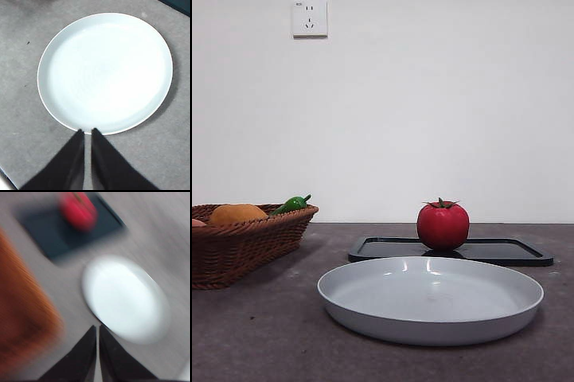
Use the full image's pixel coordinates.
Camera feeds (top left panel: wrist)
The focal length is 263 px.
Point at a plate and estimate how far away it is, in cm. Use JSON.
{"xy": [70, 39], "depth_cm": 40.4}
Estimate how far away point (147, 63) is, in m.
0.361
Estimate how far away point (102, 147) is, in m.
0.100
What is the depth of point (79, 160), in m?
0.096
